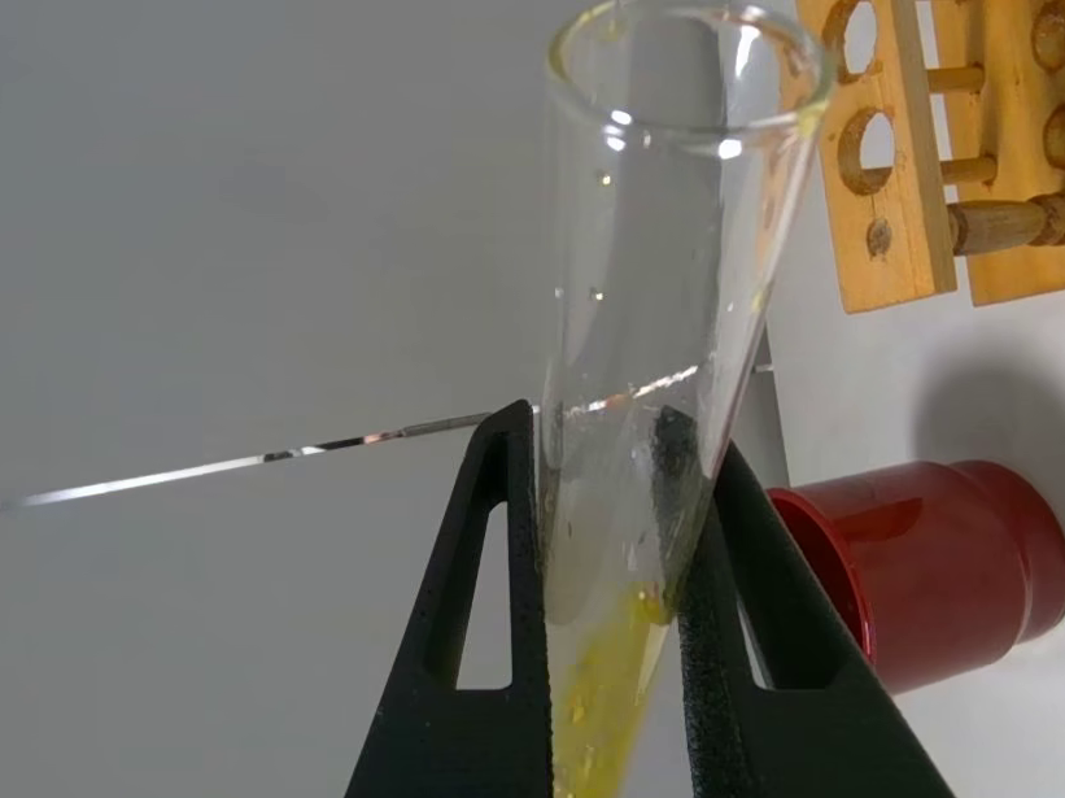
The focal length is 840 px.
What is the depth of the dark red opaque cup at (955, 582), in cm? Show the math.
Actual span ~ 7.4 cm
Endpoints: (889, 467), (999, 657)
Span in pixels = sqrt((999 - 889)**2 + (657 - 467)**2) = 220 px
Distance = focal length * actual span / span in pixels = 840 * 7.4 / 220 = 28.3 cm
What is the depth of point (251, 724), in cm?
39.3
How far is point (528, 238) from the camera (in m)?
0.417
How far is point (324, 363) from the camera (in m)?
0.393
